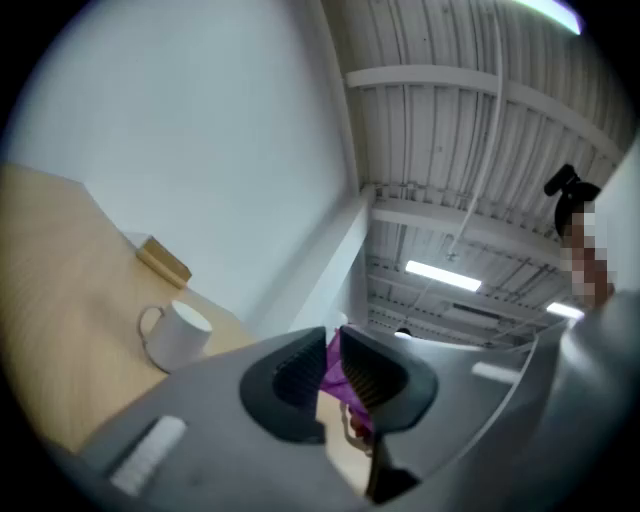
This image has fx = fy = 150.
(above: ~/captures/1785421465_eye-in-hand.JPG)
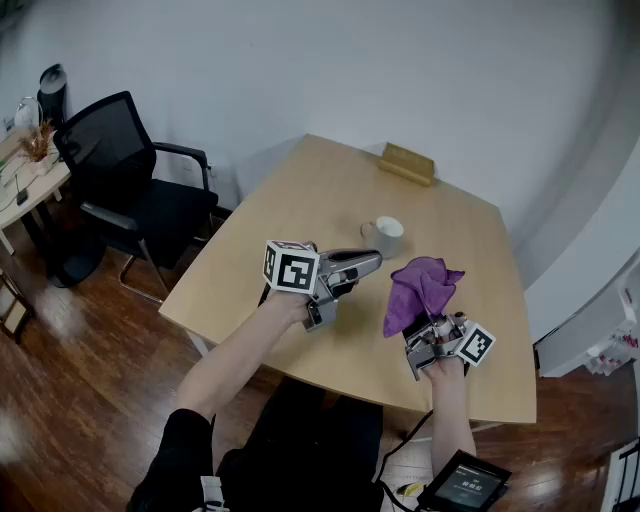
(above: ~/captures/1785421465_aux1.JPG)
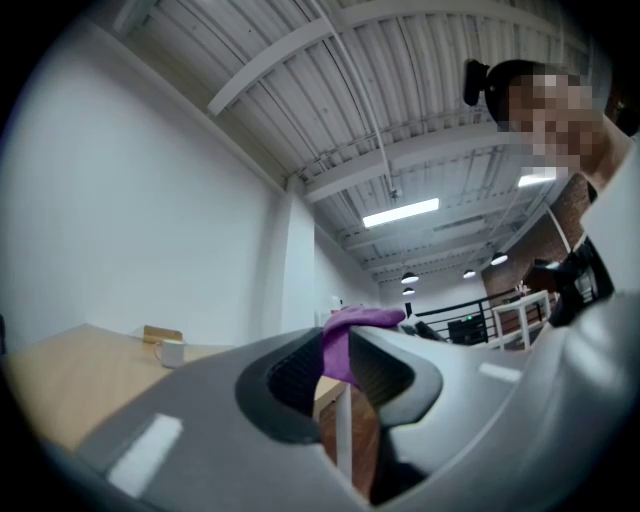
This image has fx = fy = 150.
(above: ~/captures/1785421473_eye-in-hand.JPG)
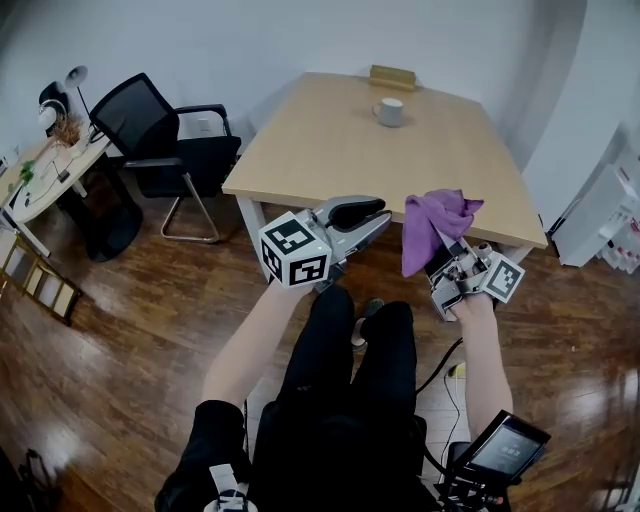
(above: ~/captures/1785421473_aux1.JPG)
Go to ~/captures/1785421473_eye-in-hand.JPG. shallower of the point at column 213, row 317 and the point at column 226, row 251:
The point at column 213, row 317.
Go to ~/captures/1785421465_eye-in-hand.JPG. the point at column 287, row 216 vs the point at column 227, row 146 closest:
The point at column 227, row 146.
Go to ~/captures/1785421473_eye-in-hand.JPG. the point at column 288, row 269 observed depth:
128.0cm.
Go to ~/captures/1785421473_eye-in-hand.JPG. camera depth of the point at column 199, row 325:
72.0cm.
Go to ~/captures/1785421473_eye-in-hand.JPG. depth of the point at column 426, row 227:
246.1cm.
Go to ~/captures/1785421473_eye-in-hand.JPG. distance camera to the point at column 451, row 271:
365.2cm.
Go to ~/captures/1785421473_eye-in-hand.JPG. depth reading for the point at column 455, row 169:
157.2cm.
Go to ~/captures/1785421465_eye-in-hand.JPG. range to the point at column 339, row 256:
128.9cm.
